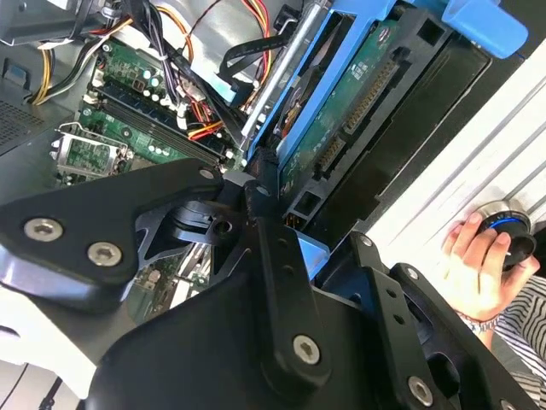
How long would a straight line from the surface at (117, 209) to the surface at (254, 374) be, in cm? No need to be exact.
Approximately 5 centimetres
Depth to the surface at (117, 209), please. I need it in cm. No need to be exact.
Approximately 8 centimetres
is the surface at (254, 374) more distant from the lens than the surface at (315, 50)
No
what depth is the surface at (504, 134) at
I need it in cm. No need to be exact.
Approximately 37 centimetres
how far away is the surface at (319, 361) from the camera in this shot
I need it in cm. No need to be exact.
Approximately 6 centimetres
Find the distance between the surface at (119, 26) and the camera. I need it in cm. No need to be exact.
Approximately 29 centimetres
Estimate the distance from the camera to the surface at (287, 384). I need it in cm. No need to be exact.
Approximately 6 centimetres
